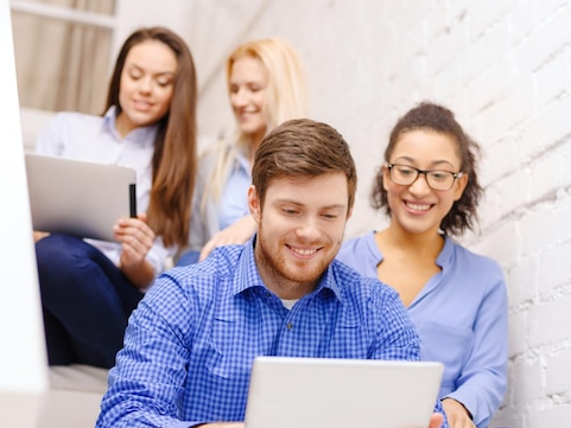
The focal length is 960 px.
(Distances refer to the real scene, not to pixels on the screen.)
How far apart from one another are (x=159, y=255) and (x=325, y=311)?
0.85 metres

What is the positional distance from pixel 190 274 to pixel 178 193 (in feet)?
2.81

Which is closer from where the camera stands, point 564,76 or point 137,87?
point 564,76

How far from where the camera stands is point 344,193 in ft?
4.87

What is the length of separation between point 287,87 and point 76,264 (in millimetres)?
732

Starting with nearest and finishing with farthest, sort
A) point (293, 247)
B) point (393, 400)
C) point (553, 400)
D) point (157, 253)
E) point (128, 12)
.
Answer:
point (393, 400) → point (293, 247) → point (553, 400) → point (157, 253) → point (128, 12)

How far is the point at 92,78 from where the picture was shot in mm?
4033

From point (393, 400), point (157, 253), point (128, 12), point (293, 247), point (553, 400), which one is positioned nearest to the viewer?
point (393, 400)

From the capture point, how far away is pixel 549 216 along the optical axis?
1.88m

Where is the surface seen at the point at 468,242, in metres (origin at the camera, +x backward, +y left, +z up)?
(-2.22, -0.42, -0.07)

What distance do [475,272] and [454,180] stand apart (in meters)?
0.19

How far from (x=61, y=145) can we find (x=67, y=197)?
21.3 inches

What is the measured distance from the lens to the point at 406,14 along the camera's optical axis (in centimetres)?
264

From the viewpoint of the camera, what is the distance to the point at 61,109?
4017 mm

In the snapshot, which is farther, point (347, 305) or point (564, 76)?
point (564, 76)

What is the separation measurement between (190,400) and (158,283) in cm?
19

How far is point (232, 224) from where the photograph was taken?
7.56ft

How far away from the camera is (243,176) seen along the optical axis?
2.41 meters

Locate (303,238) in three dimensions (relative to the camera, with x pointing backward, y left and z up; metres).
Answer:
(-1.46, -0.03, -0.04)

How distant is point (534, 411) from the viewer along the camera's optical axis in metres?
1.85

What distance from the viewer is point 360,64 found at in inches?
116

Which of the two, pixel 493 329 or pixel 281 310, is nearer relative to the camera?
pixel 281 310

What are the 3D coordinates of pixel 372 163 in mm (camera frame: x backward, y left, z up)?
(-2737, -247, 146)
